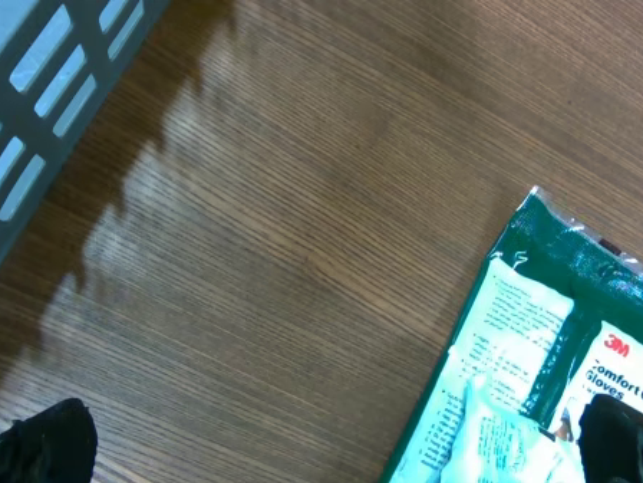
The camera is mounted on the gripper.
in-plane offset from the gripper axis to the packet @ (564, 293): Right: 0.126 meters and down: 0.058 meters
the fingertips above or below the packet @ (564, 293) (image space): Below
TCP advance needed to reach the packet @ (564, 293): 0.153 meters
